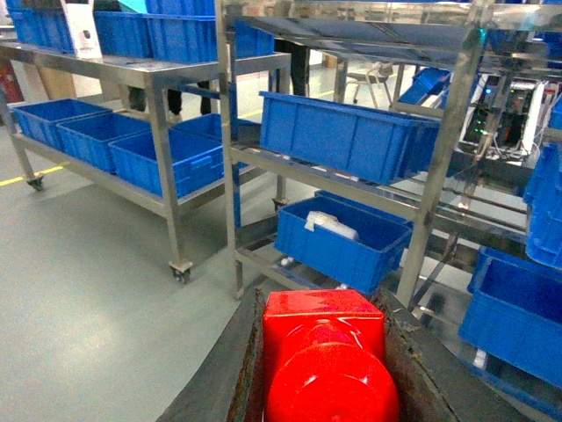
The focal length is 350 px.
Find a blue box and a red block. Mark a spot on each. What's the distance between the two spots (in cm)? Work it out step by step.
Blue box: at (381, 147), depth ≈ 90.4 cm
Red block: at (327, 374), depth ≈ 6.8 cm
Gap in the image plane ≈ 32.1 cm
Depth gap = 90.4 - 6.8 = 83.6 cm
Distance = sqrt(gap in the image plane^2 + depth gap^2) = sqrt(32.1^2 + 83.6^2) = 89.6 cm
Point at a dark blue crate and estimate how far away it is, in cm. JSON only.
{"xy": [512, 321], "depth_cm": 92.6}
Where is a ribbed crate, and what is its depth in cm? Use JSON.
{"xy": [38, 119], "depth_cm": 186.5}
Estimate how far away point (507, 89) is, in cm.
121.4
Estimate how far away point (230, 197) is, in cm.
124.4
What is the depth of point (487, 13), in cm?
62.3
